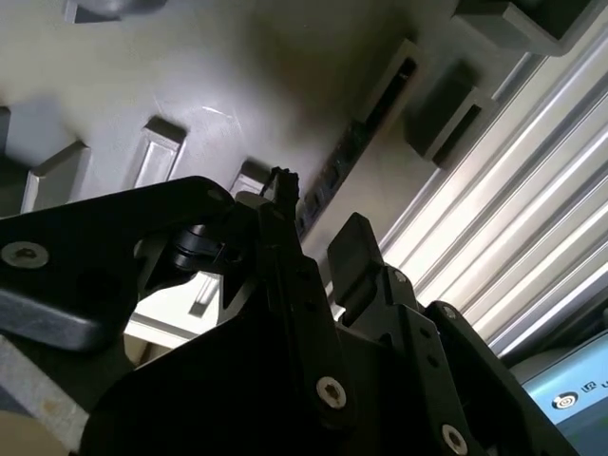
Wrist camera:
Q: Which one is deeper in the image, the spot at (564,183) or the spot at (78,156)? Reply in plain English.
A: When the spot at (78,156) and the spot at (564,183) are compared by camera distance, the farther is the spot at (564,183).
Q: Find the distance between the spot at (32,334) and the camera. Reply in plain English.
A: The spot at (32,334) sits 6.0 cm from the camera.
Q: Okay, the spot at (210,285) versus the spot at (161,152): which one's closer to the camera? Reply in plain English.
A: Weighing the spot at (210,285) against the spot at (161,152) for camera distance, the nearer is the spot at (161,152).
